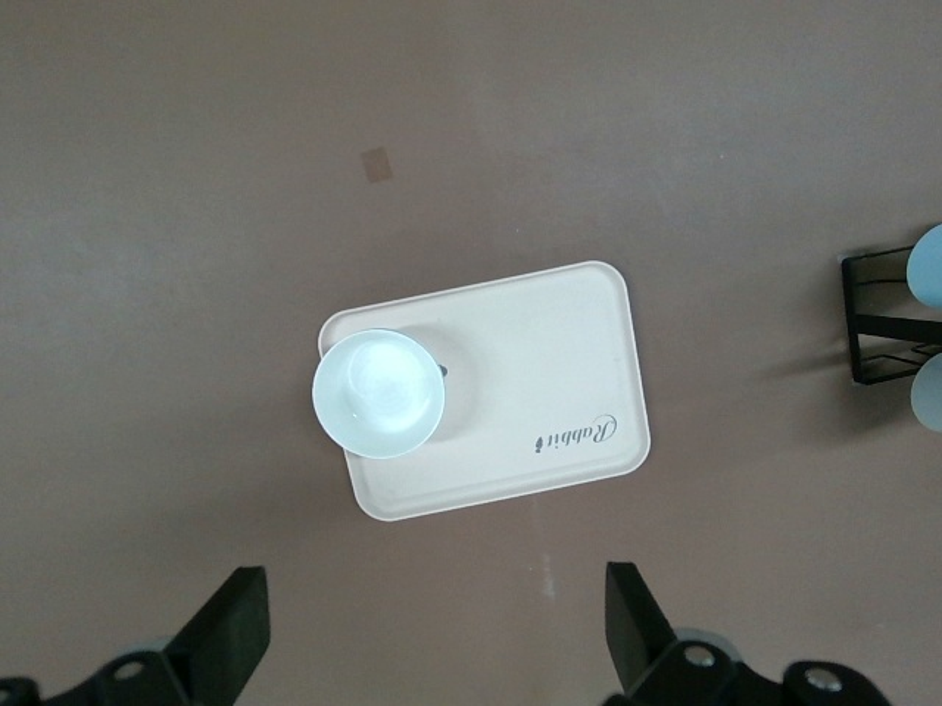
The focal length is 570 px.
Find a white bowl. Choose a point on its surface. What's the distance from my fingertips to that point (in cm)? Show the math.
Where the fingertips would meet: at (439, 574), depth ≈ 16.4 cm
White bowl: at (377, 390), depth ≈ 55.6 cm
Ahead = object depth - fingertip depth = 55.6 - 16.4 = 39.2 cm
Right of the fingertips ≈ -8.5 cm
Down from the fingertips ≈ -3.2 cm
Total distance = √(ahead² + right² + down²) = √(39.2² + (-8.5)² + (-3.2)²) = 40.2 cm
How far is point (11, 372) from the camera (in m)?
0.561
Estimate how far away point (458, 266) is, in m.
0.555
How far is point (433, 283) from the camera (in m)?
0.557
